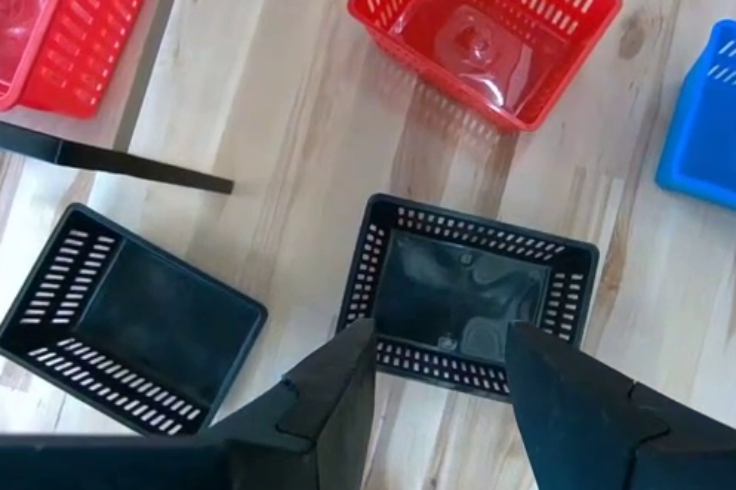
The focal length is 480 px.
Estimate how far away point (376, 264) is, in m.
0.363
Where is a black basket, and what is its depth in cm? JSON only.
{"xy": [470, 292], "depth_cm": 36.9}
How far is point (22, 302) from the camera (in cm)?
32.0
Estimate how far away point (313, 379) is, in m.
0.074
